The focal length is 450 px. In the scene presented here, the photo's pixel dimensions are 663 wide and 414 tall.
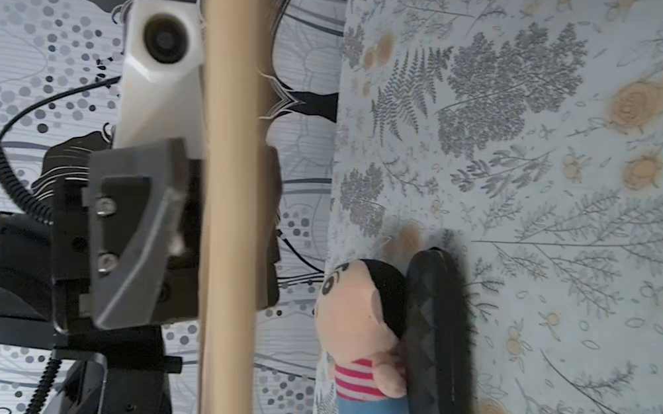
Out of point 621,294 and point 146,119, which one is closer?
point 146,119

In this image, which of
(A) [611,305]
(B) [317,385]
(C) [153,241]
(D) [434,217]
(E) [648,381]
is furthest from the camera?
(B) [317,385]

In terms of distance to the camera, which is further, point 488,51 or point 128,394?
point 488,51

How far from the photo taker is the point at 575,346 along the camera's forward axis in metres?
0.336

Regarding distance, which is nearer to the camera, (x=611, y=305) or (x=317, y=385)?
(x=611, y=305)

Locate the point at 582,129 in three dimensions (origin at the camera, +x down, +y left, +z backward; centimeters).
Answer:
(-5.0, -16.5, -34.3)

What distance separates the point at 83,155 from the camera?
2.002 ft

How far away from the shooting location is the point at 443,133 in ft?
1.554

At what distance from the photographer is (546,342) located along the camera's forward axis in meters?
0.355

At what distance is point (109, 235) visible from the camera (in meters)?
0.153

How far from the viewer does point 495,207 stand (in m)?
0.408

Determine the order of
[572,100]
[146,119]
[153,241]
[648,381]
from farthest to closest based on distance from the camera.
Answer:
[572,100] → [648,381] → [146,119] → [153,241]

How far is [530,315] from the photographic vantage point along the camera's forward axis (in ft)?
1.211

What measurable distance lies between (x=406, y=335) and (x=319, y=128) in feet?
1.328

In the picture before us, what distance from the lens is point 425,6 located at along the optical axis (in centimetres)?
51.9

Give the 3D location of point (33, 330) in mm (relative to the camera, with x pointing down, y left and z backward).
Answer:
(67, 171, -228)

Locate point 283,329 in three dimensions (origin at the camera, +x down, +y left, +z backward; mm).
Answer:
(192, 87, -755)

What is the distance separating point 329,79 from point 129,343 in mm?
589

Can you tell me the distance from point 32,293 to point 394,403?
0.344 metres

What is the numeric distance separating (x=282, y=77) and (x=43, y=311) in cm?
57.7

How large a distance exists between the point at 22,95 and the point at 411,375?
0.612 meters

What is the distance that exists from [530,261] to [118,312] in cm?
31.3

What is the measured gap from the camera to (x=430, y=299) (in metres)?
0.418
